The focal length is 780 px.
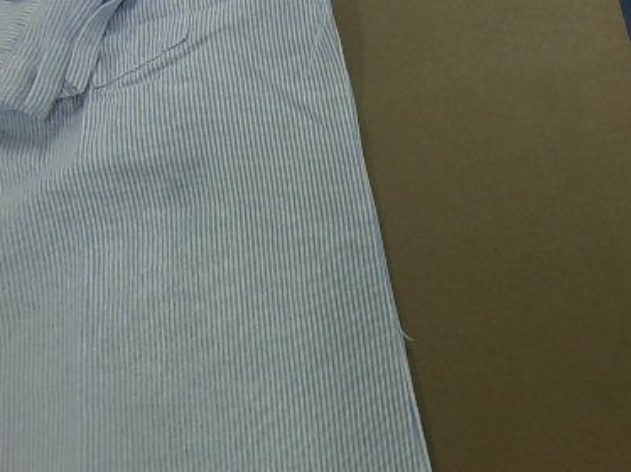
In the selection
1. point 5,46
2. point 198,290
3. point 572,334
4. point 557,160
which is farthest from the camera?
point 5,46

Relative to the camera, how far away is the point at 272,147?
40.5 centimetres

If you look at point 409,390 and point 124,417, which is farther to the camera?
point 124,417

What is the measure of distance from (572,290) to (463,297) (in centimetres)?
5.0

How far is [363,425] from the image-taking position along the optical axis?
353mm

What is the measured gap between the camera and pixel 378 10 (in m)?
0.413

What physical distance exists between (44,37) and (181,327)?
0.182 metres

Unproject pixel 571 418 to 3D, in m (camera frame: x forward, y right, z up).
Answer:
(0.331, 0.110, -0.079)

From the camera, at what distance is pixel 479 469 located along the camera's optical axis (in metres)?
0.335

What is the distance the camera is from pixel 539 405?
33.6cm

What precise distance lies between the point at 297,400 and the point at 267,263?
0.067 m

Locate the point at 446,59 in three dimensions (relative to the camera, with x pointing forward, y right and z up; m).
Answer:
(0.395, 0.067, 0.091)

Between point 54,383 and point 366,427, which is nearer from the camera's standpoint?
point 366,427

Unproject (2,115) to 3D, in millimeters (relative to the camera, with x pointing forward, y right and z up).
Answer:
(447, -171, 67)

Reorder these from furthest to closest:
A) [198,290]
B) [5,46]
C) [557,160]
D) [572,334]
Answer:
[5,46], [198,290], [557,160], [572,334]

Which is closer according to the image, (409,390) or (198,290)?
(409,390)

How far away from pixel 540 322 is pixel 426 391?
60mm

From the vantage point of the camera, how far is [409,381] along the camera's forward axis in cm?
35.3

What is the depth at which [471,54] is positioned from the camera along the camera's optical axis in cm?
39.2

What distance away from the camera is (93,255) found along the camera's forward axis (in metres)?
0.411

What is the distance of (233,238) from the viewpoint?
0.395m

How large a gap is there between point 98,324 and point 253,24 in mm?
176

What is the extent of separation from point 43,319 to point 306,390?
141 mm
